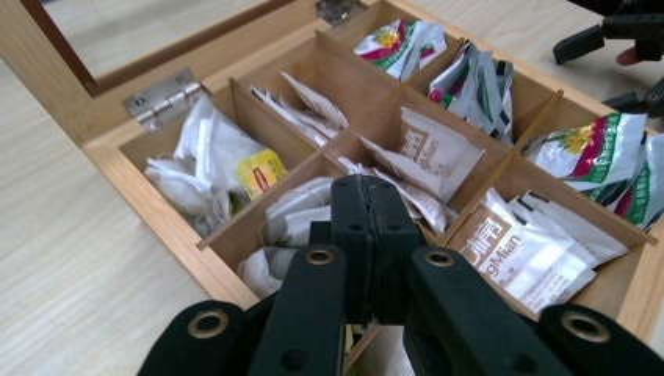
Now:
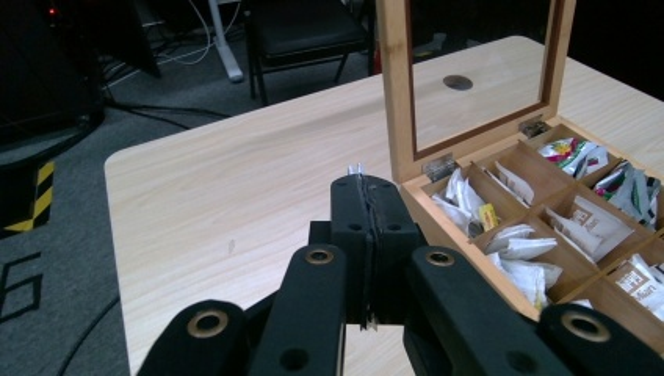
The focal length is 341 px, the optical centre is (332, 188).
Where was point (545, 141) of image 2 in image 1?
[367, 31]
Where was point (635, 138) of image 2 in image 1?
[483, 20]
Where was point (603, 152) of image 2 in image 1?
[439, 34]
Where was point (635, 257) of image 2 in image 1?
[489, 194]
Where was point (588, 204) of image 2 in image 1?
[420, 119]
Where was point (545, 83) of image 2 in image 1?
out of view
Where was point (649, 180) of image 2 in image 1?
[499, 66]
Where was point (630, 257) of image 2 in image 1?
[484, 195]
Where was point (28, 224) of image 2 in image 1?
out of view
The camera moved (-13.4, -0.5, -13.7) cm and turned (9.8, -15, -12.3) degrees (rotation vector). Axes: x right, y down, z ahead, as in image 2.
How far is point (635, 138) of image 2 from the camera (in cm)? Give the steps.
Same point in image 1: (483, 20)
Lens distortion: small
Corrected for the turn = (483, 20) rotated by (-9.8, 15, 12.3) degrees = (624, 113)
Disparity in y = 113 - 138 = -25 px
Pixels from centre = 113 - 188 = -75 px
Depth = (focal length * move down - pixels from centre * move ahead) / disparity = (341 * (-0.5) - (-75) * (-13.7)) / (-25) = (-170.5 - 1027.5) / (-25) = -1198 / (-25) = 47.9 cm
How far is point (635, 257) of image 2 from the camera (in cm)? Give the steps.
Same point in image 1: (489, 194)
Lens distortion: small
Corrected for the turn = (489, 194) rotated by (-9.8, 15, 12.3) degrees = (609, 311)
Disparity in y = 311 - 257 = 54 px
Pixels from centre = 311 - 188 = 123 px
Depth = (focal length * move down - pixels from centre * move ahead) / disparity = (341 * (-0.5) - 123 * (-13.7)) / 54 = (-170.5 - (-1685.1)) / 54 = 1514.6 / 54 = 28.0 cm
